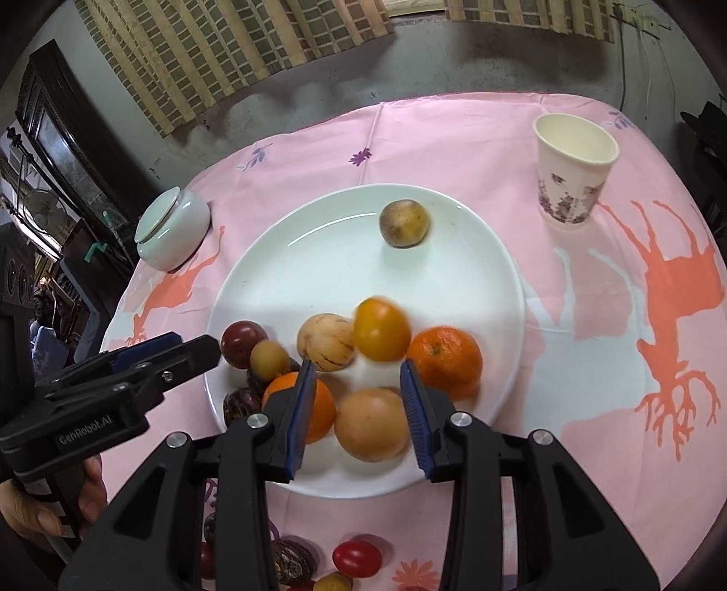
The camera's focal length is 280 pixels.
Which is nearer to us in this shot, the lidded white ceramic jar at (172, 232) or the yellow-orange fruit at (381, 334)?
yellow-orange fruit
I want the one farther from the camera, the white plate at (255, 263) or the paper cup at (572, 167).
white plate
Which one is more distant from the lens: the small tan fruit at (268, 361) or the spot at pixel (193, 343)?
small tan fruit at (268, 361)
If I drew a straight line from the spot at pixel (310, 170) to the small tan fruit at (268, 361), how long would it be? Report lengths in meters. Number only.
0.270
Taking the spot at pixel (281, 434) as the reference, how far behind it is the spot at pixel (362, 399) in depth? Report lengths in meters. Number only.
0.078
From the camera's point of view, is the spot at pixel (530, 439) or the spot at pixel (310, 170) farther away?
spot at pixel (310, 170)
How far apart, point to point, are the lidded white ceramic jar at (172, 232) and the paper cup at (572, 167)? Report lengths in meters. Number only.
0.455
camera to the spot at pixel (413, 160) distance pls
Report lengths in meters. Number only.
0.283
